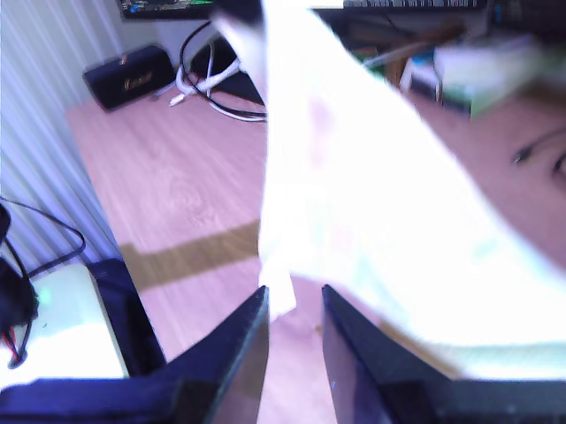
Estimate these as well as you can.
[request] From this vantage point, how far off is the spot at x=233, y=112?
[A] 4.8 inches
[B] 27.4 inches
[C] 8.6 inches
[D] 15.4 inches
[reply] [B]
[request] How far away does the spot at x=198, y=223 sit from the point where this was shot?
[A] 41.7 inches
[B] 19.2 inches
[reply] [B]
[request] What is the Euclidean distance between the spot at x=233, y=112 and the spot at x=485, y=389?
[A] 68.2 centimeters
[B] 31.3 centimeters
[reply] [A]
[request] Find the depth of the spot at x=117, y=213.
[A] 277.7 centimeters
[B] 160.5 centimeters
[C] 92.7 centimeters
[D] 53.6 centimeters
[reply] [D]
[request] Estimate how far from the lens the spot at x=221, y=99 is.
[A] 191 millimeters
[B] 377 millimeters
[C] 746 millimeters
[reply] [C]
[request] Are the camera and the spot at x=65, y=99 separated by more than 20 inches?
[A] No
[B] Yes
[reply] [B]
